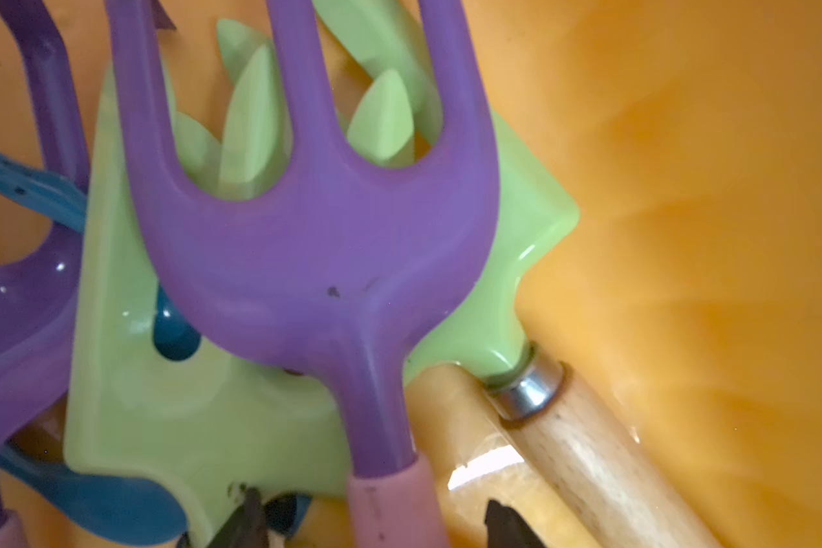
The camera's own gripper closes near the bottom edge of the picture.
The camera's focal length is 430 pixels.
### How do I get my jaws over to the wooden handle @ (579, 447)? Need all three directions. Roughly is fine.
About 5 centimeters right, 1 centimeter up and 1 centimeter forward.

